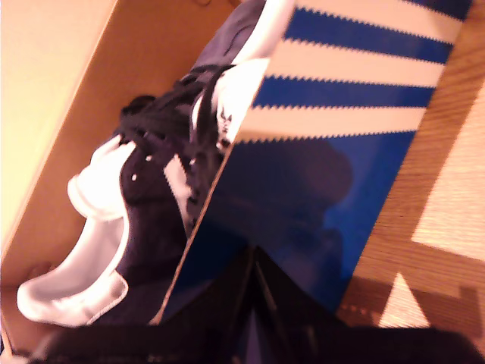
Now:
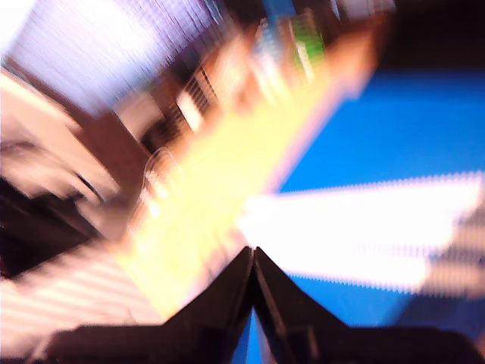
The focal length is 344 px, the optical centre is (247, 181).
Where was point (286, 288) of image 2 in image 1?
on the gripper
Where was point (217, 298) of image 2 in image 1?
on the gripper
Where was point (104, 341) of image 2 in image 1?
on the gripper
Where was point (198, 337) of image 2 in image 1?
on the gripper
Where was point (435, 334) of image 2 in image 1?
on the gripper
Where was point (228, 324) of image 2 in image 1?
on the gripper
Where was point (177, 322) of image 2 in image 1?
on the gripper
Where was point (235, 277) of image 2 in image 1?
on the gripper
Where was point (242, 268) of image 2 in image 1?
on the gripper
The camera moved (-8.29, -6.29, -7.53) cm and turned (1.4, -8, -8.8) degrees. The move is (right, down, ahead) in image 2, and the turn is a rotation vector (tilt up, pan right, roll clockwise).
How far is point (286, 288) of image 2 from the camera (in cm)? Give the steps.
Same point in image 1: it moves with the camera, so can't triangulate
Estimated depth ≈ 9.6 cm
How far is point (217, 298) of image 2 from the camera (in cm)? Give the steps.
Same point in image 1: it moves with the camera, so can't triangulate
Estimated depth ≈ 9.1 cm
